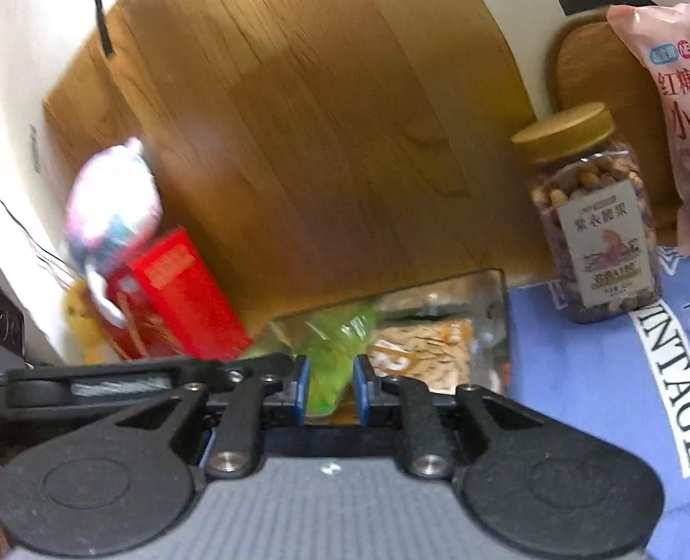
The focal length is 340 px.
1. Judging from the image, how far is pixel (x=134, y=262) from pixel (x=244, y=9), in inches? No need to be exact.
I'd say 12 inches.
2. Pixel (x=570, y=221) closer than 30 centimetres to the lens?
yes
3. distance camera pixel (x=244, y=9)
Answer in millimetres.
Its depth is about 259 millimetres.
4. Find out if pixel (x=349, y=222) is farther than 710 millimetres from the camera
no
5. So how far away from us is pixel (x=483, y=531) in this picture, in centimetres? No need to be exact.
Estimated at 4 centimetres.
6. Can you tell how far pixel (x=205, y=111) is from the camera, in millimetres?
Around 345 millimetres.
